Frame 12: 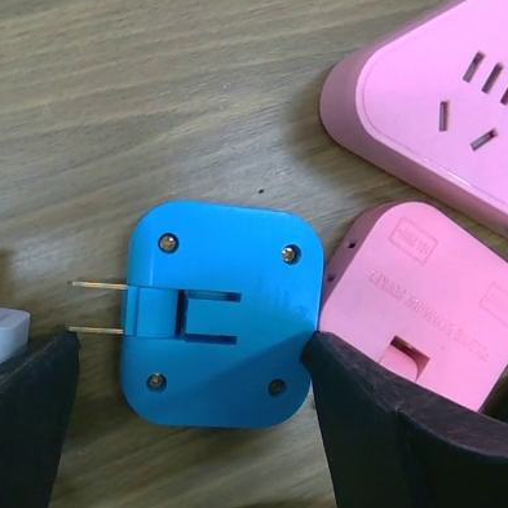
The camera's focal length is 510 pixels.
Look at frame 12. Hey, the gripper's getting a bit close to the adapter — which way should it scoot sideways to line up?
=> right
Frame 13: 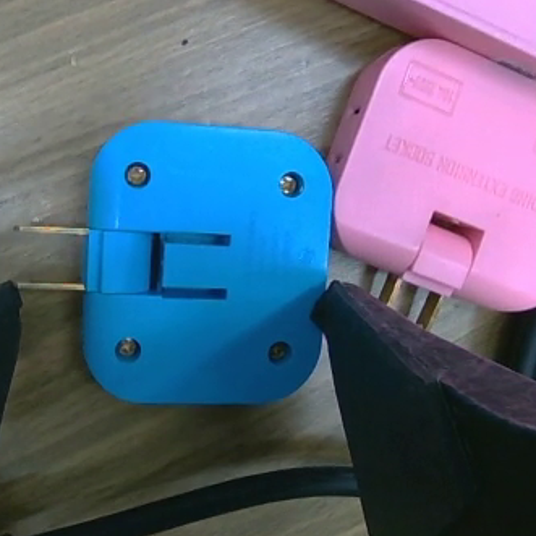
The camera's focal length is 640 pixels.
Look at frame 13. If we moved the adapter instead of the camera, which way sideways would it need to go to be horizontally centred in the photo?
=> left
